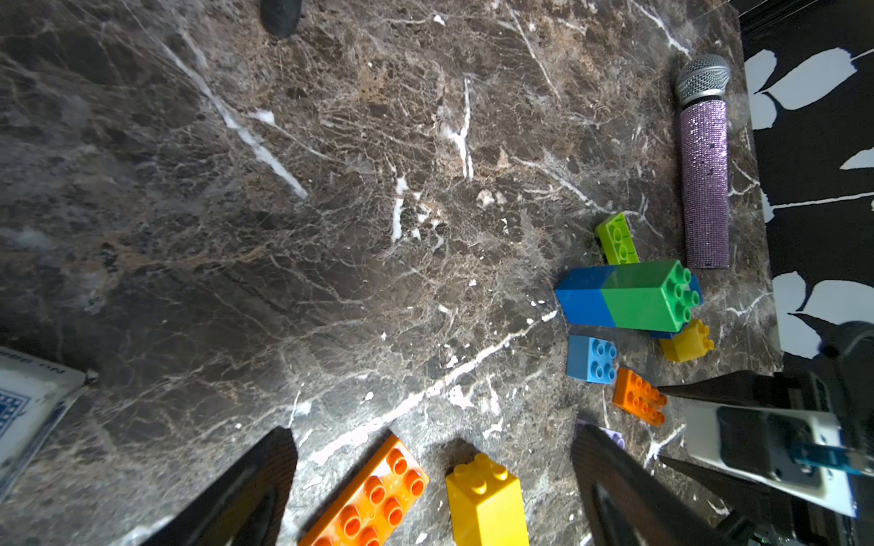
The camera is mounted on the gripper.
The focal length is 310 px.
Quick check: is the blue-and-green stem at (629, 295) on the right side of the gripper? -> Yes
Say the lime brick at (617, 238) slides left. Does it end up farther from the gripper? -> No
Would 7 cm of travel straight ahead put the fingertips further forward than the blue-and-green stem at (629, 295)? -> No
